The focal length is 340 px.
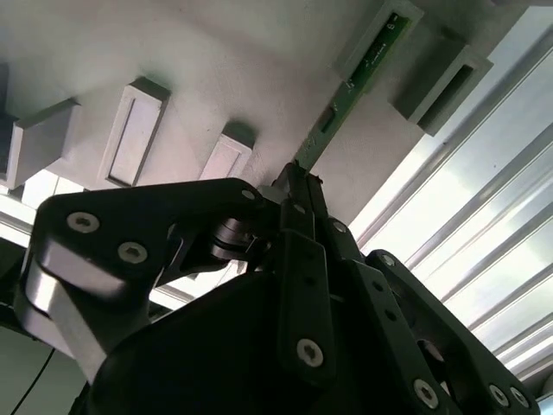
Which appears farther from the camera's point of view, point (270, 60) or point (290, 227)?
point (270, 60)

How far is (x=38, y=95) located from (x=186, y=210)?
13.2 cm

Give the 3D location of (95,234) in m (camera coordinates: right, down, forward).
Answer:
(-0.038, 0.006, 0.073)

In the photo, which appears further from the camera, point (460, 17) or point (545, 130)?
point (545, 130)

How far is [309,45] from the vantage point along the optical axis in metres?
0.153

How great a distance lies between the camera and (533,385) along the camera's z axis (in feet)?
0.923

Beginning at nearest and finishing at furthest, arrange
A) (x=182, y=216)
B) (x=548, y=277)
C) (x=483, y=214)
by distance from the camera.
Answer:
(x=182, y=216) → (x=483, y=214) → (x=548, y=277)

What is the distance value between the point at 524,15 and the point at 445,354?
15.0 centimetres

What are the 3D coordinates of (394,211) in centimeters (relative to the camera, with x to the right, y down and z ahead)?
(7.2, 0.4, 20.5)

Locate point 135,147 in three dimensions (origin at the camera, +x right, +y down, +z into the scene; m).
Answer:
(-0.070, -0.029, 0.172)

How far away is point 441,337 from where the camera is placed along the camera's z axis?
3.92 inches

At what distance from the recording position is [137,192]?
0.092 metres

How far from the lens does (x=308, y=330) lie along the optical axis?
0.229 feet

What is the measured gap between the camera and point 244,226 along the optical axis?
11.3 cm

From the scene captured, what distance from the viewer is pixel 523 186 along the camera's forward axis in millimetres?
194

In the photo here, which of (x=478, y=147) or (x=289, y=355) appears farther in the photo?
(x=478, y=147)

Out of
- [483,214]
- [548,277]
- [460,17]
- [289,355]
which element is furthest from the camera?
[548,277]

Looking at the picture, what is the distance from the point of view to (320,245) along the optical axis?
104mm

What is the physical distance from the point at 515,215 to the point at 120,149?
0.227m

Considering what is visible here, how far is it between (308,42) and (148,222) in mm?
113

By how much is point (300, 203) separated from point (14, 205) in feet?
0.628

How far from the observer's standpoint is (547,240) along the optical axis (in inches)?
8.32

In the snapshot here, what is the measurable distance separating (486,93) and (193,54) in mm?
144
